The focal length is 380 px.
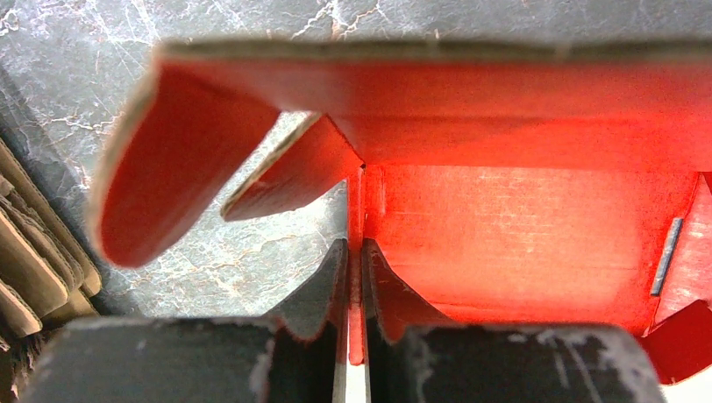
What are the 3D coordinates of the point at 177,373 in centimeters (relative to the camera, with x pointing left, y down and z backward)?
(1.5, 1.4, -3.1)

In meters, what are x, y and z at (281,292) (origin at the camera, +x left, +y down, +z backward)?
(0.033, 0.041, -0.170)

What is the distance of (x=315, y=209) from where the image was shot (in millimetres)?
155

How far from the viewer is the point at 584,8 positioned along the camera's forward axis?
0.122 m

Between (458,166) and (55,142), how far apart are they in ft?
0.531

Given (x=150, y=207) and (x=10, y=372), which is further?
(x=10, y=372)

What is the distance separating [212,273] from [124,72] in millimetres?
89

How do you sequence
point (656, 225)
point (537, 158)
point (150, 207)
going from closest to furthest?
1. point (150, 207)
2. point (537, 158)
3. point (656, 225)

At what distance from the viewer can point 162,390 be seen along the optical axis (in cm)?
3.1

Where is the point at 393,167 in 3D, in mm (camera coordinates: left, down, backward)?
(-14, -13, -143)

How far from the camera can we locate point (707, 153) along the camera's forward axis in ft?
0.340

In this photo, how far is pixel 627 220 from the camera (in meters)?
0.143

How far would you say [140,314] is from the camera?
0.595 feet

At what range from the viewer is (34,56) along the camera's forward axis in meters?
0.143

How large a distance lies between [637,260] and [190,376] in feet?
0.564

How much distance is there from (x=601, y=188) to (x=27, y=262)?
220 millimetres

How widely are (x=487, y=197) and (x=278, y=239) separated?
87 mm

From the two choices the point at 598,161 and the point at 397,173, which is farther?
the point at 397,173

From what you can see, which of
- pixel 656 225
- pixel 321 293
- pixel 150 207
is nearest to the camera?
pixel 150 207

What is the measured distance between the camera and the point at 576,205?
0.143m

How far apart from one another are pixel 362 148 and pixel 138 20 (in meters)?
0.096

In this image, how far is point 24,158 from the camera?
6.23 inches

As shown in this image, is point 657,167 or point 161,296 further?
point 161,296
